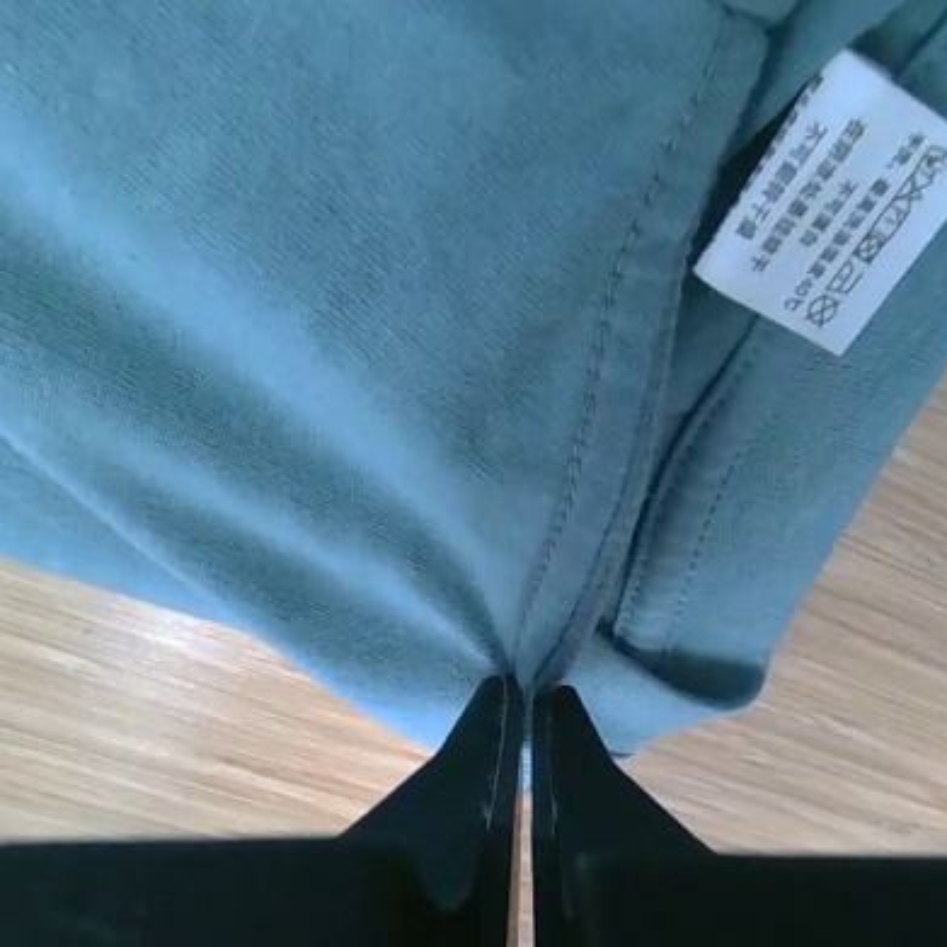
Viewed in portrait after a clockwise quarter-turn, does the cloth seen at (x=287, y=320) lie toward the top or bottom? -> Top
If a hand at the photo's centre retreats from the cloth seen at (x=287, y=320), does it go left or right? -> Right
